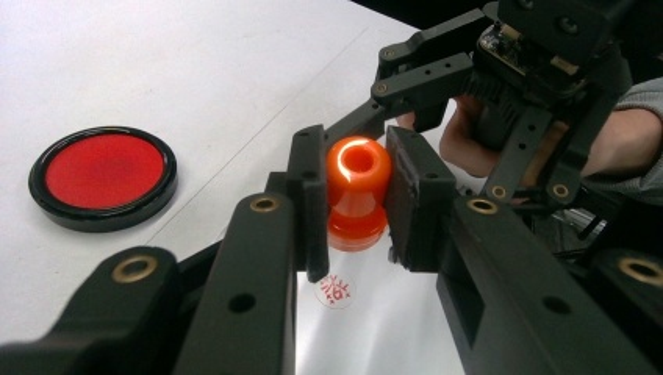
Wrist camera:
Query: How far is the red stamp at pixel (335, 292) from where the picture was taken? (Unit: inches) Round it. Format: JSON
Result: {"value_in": 7}
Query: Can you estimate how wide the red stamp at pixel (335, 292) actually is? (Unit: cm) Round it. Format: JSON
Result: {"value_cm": 2}
